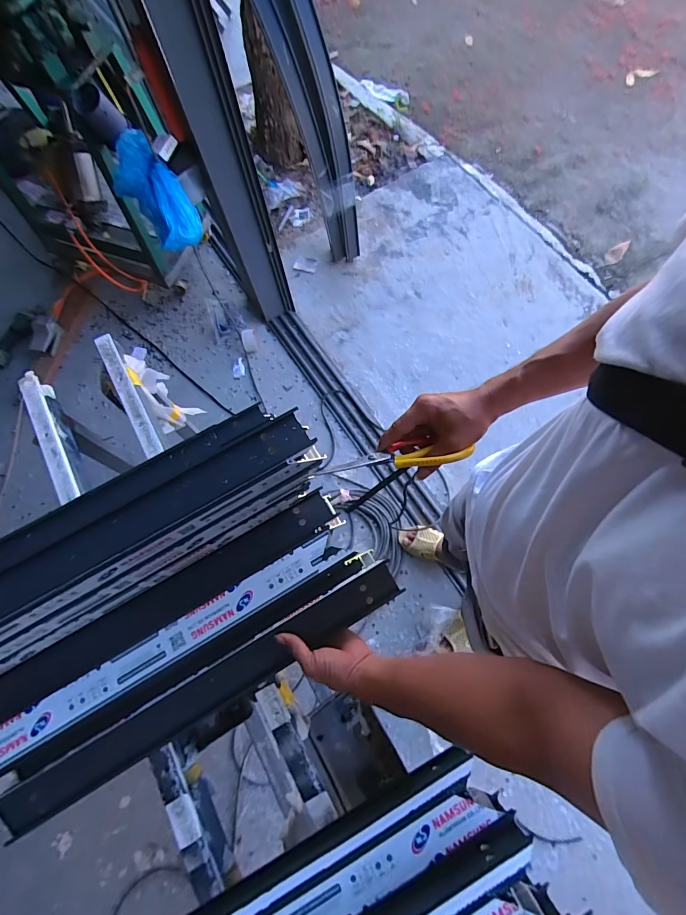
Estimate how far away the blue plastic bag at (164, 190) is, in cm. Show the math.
Edge pixels: (117, 140), (197, 245)
Actual span ≈ 37.4 cm
Span in the image = √((197 − 117)² + (245 − 140)²) = 132 px
Focal length ≈ 400 px
Depth = focal length × actual span / span in the image = 400 × 37.4 / 132 = 113.3 cm
